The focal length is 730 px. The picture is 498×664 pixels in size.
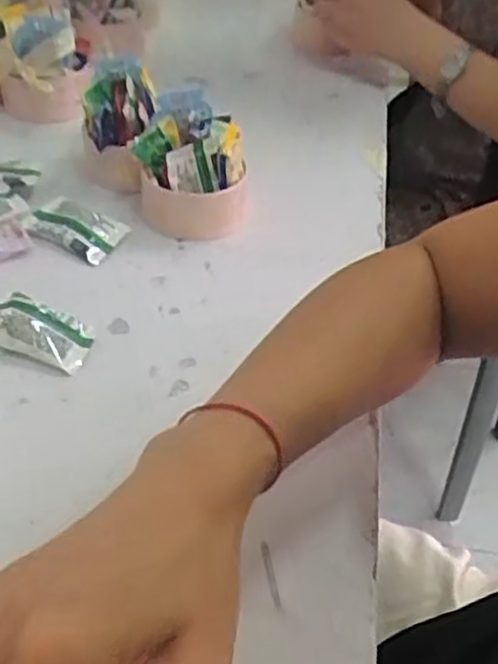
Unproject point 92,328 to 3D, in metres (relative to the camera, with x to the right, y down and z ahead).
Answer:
(-0.104, -0.002, 0.487)

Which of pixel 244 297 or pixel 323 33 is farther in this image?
pixel 323 33

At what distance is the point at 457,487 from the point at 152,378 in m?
0.98

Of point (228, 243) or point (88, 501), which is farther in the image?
point (228, 243)

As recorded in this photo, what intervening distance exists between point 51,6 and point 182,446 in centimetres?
66.7

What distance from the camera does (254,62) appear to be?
34.23 inches

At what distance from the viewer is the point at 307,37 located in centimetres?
86.8

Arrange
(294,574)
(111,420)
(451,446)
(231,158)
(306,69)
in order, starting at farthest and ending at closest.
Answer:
(451,446) > (306,69) > (231,158) > (111,420) > (294,574)

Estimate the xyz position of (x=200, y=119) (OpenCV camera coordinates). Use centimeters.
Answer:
(-3.8, -16.8, 58.9)

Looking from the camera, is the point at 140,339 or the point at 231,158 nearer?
the point at 140,339

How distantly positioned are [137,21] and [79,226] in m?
0.39

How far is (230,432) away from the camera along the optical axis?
0.927 feet

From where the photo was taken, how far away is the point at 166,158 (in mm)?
545

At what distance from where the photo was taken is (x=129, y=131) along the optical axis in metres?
0.59

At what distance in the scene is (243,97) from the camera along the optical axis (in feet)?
2.67

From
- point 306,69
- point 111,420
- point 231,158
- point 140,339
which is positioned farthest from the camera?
point 306,69

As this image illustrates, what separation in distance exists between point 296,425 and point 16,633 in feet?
0.44

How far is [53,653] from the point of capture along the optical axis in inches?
8.55

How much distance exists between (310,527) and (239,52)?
2.185ft

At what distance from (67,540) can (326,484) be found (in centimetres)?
18.3

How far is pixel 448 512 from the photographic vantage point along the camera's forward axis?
1.30 metres

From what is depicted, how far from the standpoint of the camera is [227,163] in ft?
1.78

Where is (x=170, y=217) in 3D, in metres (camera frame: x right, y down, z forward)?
(-0.061, -0.089, 0.572)
